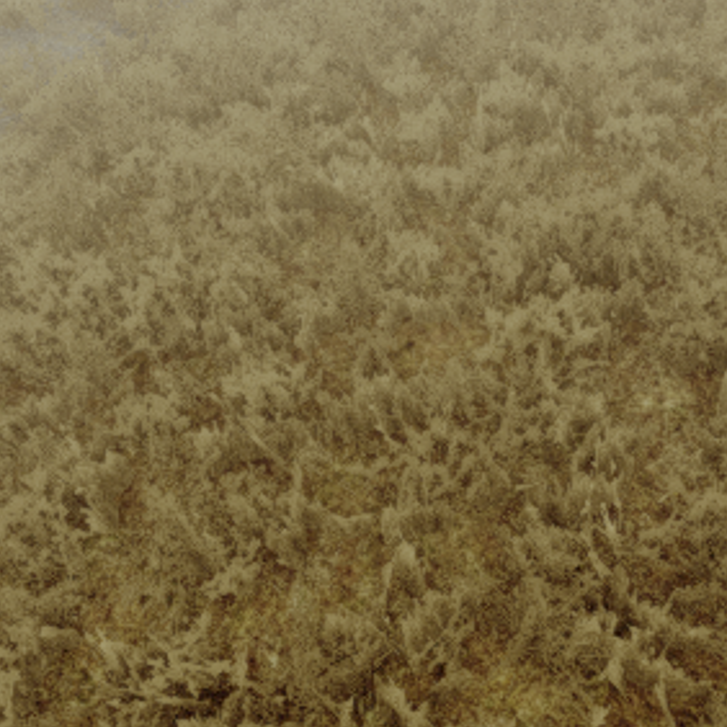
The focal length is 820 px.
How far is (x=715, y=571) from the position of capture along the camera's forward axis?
12.8 ft

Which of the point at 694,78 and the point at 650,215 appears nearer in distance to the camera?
the point at 650,215

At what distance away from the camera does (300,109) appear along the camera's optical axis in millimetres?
6378

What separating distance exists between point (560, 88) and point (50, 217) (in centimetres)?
374

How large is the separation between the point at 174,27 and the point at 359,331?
160 inches

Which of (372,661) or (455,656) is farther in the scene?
(372,661)

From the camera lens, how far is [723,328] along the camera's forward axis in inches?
182

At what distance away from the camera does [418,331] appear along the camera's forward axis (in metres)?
5.14

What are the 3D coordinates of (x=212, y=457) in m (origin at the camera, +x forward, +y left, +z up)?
(4.31, 0.79, -0.46)

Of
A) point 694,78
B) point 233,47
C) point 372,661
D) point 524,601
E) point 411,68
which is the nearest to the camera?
point 524,601

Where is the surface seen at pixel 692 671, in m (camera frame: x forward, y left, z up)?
(3.86, -1.36, -1.26)

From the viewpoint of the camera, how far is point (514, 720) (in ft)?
12.6

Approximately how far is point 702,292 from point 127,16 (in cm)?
616

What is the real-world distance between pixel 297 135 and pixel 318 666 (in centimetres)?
342

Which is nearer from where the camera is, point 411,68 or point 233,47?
point 411,68

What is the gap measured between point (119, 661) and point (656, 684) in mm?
2359

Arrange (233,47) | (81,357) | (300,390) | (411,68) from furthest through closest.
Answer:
1. (233,47)
2. (411,68)
3. (81,357)
4. (300,390)

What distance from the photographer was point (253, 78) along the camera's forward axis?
662 cm

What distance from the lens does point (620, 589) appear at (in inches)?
151

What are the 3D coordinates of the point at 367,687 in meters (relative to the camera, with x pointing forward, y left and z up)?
(4.01, 0.01, -1.43)

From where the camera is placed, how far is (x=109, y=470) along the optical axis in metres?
4.60

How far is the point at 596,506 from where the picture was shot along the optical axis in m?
4.22

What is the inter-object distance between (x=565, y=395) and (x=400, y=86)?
114 inches
